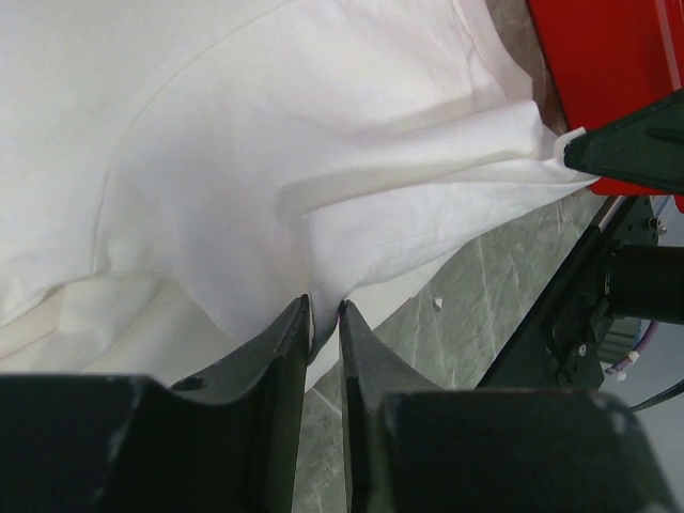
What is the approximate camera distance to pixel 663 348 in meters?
0.470

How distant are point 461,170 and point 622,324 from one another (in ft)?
1.006

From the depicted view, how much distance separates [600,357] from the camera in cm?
39.4

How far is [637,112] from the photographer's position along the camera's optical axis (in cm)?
19.0

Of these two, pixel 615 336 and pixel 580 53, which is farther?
pixel 615 336

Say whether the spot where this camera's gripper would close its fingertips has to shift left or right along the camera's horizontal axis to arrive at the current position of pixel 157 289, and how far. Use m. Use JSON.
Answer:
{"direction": "left", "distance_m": 0.066}

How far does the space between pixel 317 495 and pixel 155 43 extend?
22.4 cm

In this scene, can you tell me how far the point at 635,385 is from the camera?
43.2 centimetres

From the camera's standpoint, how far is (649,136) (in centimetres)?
18.9

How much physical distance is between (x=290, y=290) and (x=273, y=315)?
13 millimetres

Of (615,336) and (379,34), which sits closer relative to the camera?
(379,34)

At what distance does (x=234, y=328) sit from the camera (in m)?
0.170

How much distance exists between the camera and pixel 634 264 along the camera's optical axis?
0.336 m

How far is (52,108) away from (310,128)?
0.322 ft

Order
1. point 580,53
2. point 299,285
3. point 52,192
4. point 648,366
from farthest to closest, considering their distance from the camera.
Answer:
point 648,366 → point 580,53 → point 299,285 → point 52,192

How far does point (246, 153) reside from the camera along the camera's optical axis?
0.175m

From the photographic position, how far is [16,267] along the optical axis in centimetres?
14.0

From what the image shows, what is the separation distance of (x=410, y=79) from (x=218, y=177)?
12.2 centimetres

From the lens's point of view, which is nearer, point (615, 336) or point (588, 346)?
point (588, 346)

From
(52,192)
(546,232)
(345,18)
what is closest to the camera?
(52,192)

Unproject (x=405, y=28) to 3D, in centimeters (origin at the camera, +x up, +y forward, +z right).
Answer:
(12.4, 22.3, 3.5)

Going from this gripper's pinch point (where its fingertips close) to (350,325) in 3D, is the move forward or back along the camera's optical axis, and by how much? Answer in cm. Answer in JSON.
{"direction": "back", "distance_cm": 3.5}

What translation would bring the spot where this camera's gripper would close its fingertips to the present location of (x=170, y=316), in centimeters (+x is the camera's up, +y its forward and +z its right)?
(-0.6, 2.1, -6.4)

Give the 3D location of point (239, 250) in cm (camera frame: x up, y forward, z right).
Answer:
(0.4, 16.9, -4.1)

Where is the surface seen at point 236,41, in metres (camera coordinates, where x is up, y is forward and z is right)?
(0.092, 0.176, -0.044)

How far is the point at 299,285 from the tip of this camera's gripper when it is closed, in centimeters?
3.2

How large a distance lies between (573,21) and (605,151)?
0.133 meters
